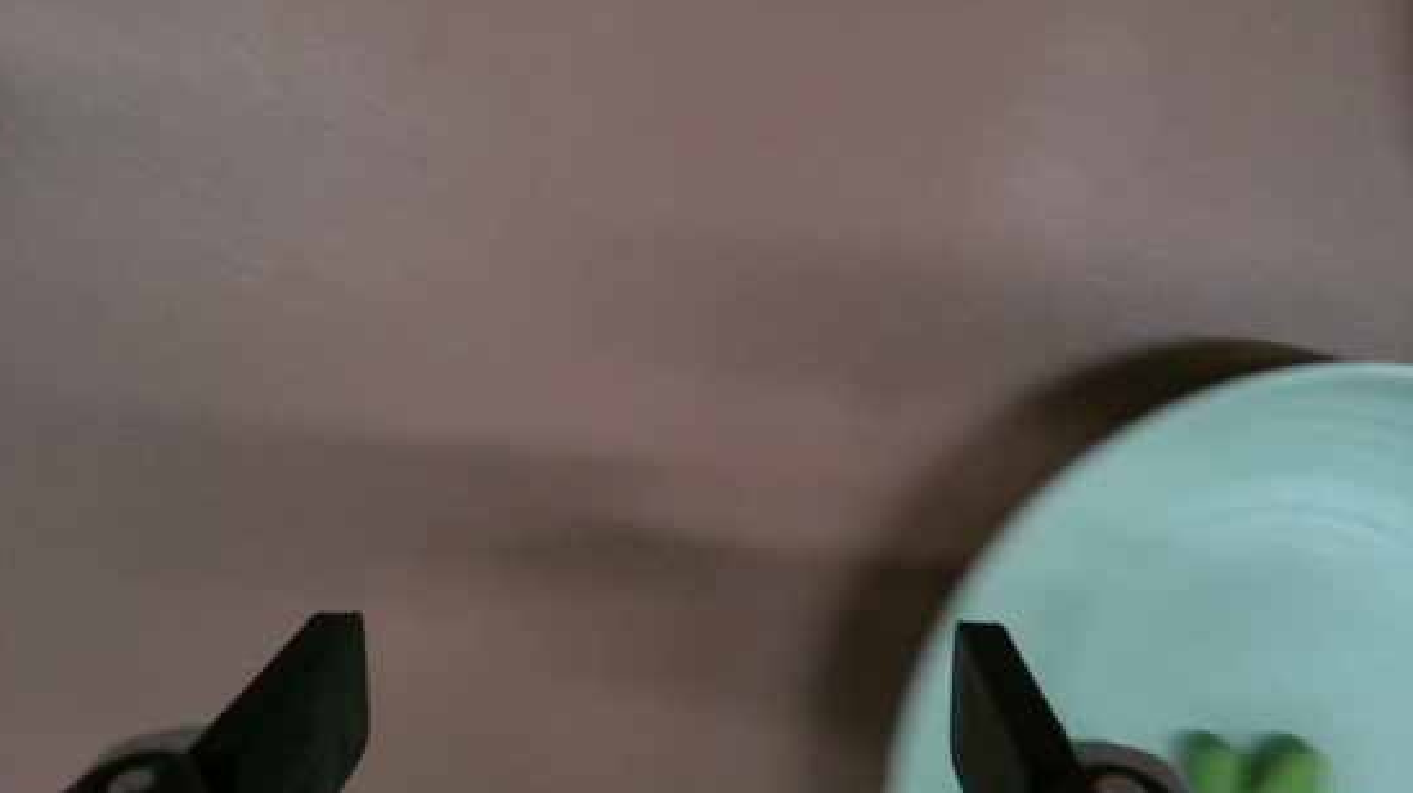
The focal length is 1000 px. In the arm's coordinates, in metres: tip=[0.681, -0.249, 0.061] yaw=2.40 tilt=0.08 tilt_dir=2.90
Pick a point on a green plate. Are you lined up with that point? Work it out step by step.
Green plate: at (1295, 552)
Spot straight below the gripper: (658, 549)
Gap right in the picture: about 0.149 m
Gap up in the picture: about -0.004 m
Picture right, in the arm's axes = (cos(yaw), sin(yaw)) = (cos(2.40), sin(2.40)) = (-0.737, 0.675)
Picture up, in the arm's axes = (-sin(yaw), cos(yaw)) = (-0.675, -0.737)
Move = gap right * picture right + gap up * picture up = 0.149 * (-0.737, 0.675) + (-0.004) * (-0.675, -0.737) = (-0.107, 0.104) m
Goal = tip + move = (0.681, -0.249) + (-0.107, 0.104) = (0.574, -0.145) m
Length of the move = sqrt((-0.107)^2 + 0.104^2) = 0.149 m
Lined up (within 0.02 m)? 0.149 >= 0.02, so no
